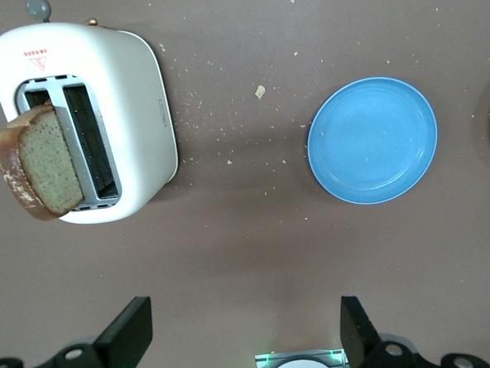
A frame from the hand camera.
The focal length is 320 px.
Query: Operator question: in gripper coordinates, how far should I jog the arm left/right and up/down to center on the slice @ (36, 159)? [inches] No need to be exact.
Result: 8 in left, then 3 in up.
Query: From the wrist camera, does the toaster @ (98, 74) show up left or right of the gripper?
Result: Left.
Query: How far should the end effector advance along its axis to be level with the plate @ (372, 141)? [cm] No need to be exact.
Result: 35 cm.
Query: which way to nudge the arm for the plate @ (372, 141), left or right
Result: Right.
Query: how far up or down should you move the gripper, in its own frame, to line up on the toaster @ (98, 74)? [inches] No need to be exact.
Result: 6 in up.
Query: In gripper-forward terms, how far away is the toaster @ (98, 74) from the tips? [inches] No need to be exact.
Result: 7 in.
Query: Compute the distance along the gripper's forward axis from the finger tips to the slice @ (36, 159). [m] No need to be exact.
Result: 0.15 m.
